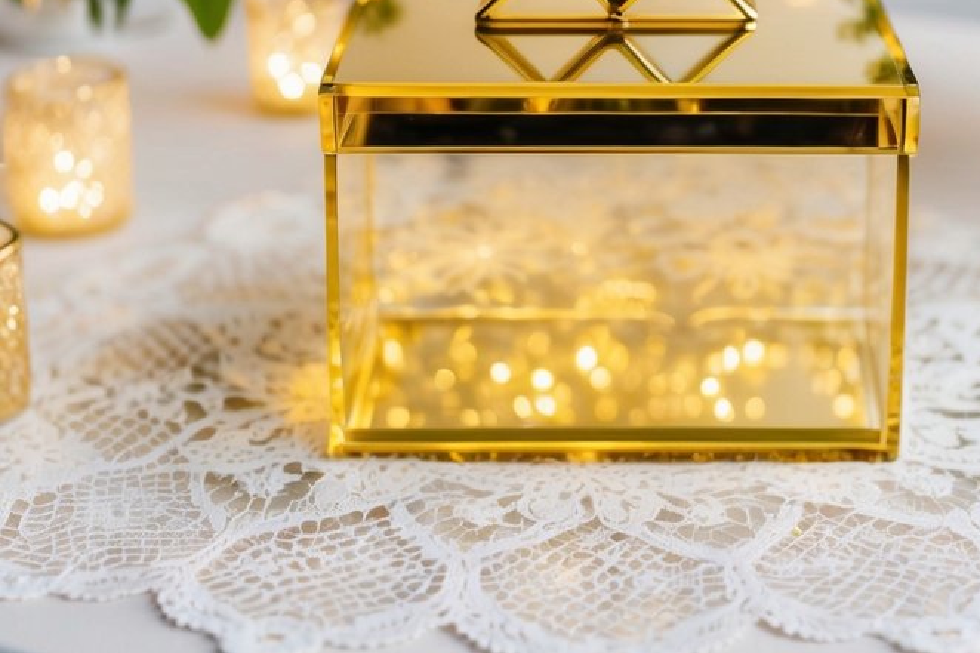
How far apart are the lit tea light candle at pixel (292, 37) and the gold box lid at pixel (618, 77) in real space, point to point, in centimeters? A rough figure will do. 35 centimeters
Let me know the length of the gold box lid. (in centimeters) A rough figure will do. 20 centimeters
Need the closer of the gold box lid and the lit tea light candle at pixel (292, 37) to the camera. the gold box lid
